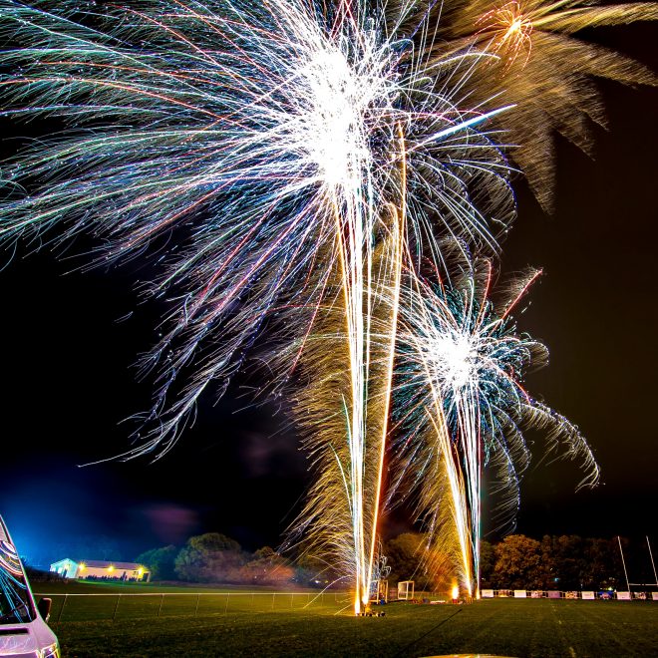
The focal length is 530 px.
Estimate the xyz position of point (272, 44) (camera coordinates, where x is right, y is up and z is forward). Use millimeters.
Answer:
(-1164, 5883, 10984)

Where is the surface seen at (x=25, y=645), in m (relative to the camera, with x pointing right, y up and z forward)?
(-2.36, -2.46, 4.14)

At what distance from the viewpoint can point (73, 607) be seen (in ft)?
89.4

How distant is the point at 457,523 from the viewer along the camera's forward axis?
1243 inches

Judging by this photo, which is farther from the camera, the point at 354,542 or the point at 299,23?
the point at 354,542

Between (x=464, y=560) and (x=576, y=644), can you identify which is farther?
(x=464, y=560)

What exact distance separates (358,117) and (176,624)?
53.9ft

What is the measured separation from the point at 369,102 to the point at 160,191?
5091mm

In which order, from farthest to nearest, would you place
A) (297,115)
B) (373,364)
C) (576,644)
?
(373,364), (576,644), (297,115)

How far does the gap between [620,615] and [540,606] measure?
10.9 m

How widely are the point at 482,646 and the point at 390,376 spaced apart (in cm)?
814

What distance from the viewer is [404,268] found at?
16891mm

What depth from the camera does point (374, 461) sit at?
19688mm

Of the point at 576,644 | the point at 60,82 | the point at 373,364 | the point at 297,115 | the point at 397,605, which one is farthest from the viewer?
the point at 397,605

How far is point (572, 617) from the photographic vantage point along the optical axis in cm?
2655

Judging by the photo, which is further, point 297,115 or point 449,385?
point 449,385

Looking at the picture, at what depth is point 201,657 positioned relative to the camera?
10.3 m

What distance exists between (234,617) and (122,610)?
8372 mm

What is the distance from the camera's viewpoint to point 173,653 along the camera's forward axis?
425 inches

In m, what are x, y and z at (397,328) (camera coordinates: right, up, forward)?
(2.36, 0.02, 18.34)

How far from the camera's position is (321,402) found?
19328 mm

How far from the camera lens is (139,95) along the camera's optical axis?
34.5 feet

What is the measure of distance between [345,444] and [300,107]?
12469 mm
